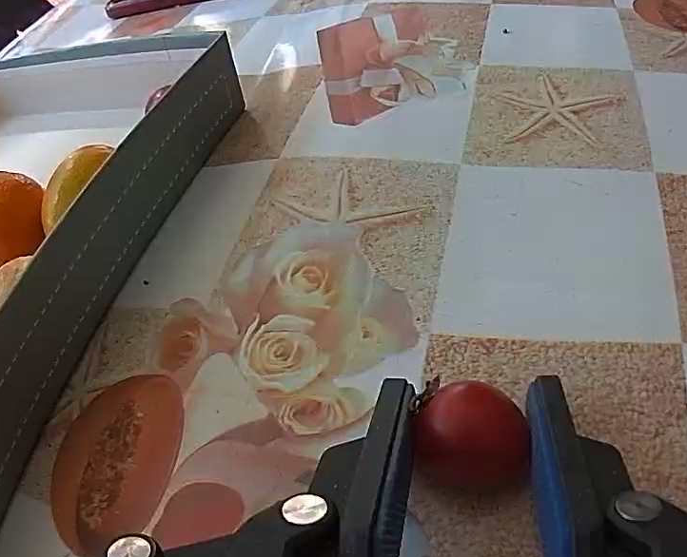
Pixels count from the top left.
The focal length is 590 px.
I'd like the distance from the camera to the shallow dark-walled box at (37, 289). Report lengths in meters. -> Maybe 0.144 m.
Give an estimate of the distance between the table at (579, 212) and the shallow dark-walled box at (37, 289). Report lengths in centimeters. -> 15.4 cm
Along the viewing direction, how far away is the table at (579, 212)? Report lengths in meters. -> Around 0.159 m.
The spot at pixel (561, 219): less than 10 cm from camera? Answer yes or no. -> No
